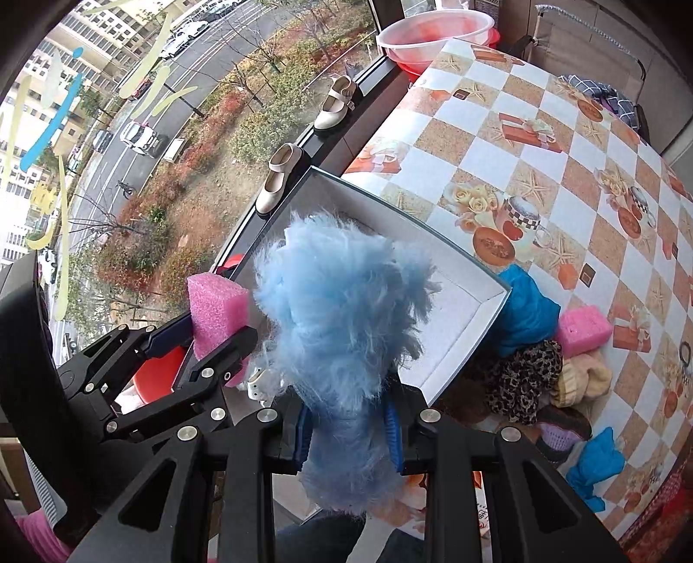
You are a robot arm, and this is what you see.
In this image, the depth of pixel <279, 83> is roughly 1798 millimetres.
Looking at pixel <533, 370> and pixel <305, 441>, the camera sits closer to pixel <305, 441>.
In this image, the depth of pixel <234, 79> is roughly 2061 millimetres.
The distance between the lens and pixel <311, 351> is 84 millimetres.
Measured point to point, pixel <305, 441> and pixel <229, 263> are 667 millimetres apart.
